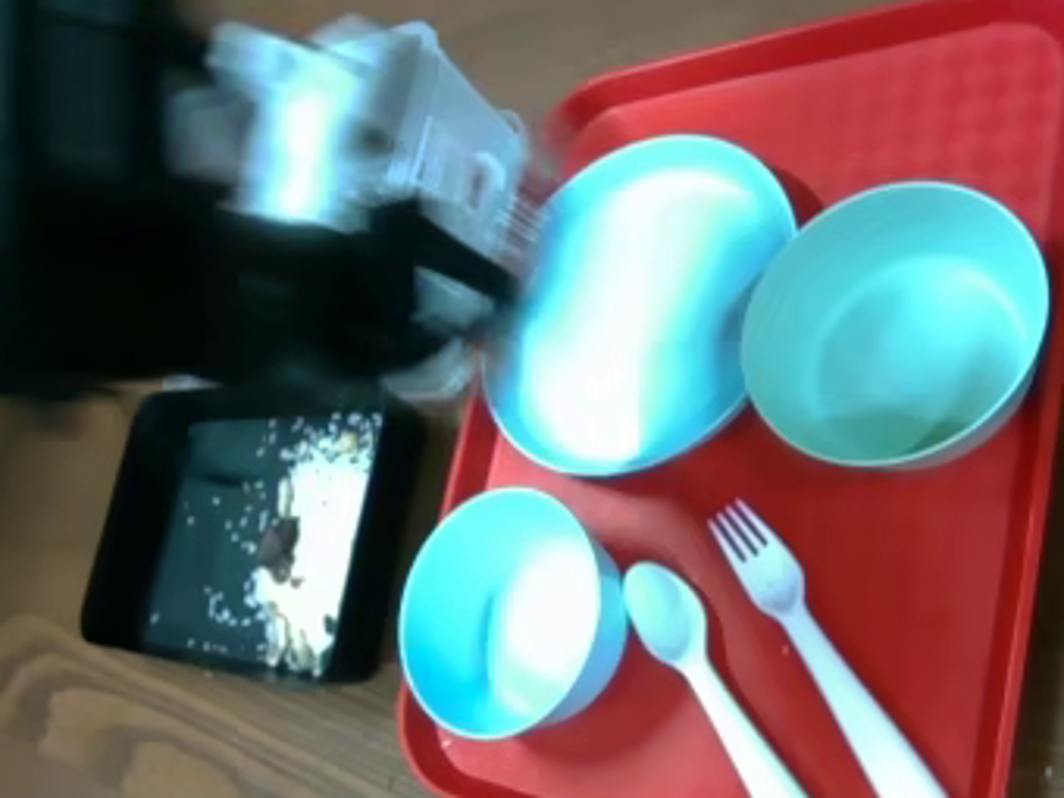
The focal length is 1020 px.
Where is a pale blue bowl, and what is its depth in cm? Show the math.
Position in the image: (902, 295)
Edges: (896, 186), (896, 467)
Size in the image = 467 - 186 = 281 px
Physical size: about 11.5 cm
Distance from the camera = focal length * physical size / size in the image = 1020 * 11.5 / 281 = 41.7 cm
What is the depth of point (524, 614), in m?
0.519
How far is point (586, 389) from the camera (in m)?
0.536
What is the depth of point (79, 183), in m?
0.296
